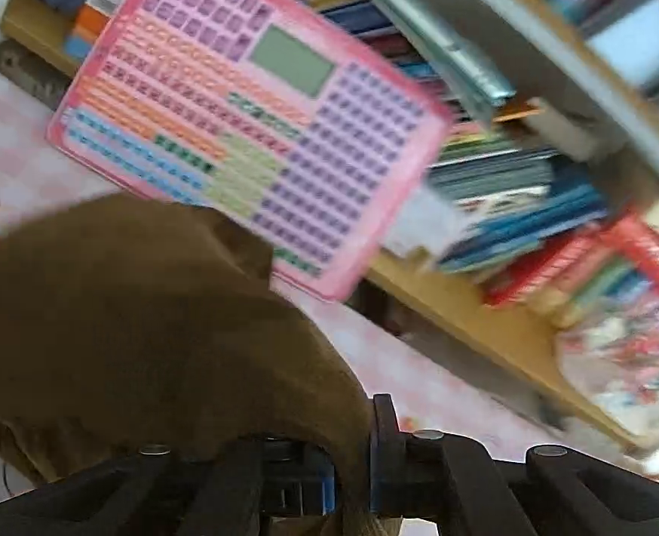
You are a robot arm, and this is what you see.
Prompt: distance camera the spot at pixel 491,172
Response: 55.0 cm

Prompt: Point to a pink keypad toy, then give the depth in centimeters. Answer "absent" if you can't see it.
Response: 249,115, 47.1 cm

